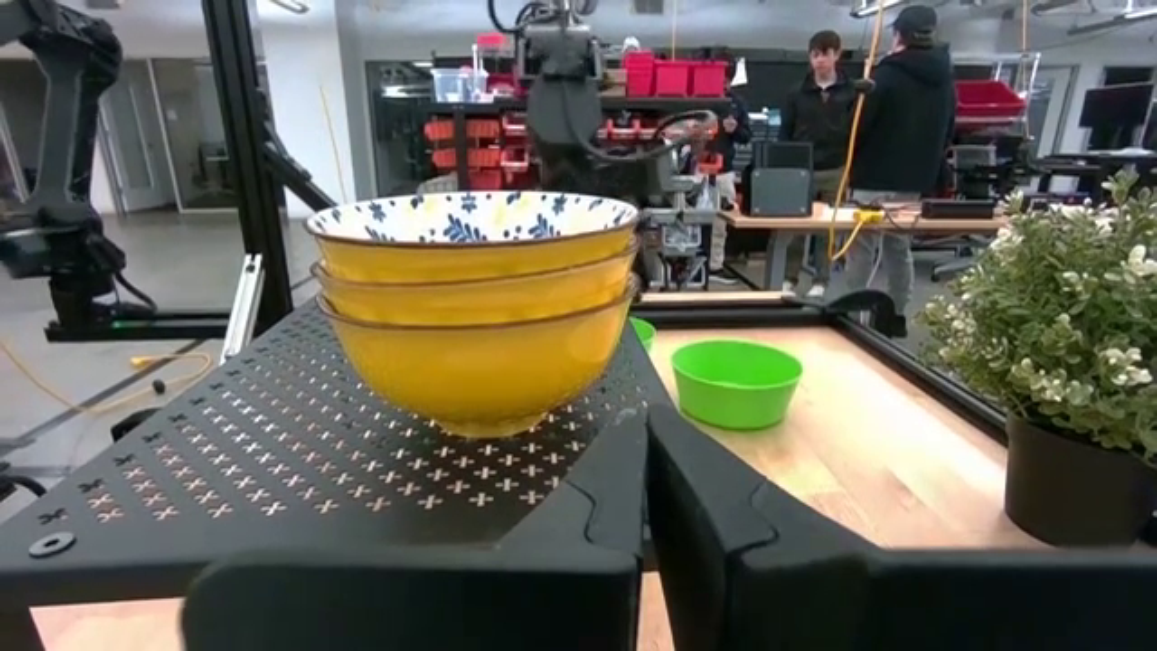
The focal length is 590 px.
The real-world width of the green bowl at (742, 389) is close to 106 millimeters.
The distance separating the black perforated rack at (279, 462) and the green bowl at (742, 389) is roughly 393 millimeters.
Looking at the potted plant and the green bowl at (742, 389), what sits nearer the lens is the potted plant.
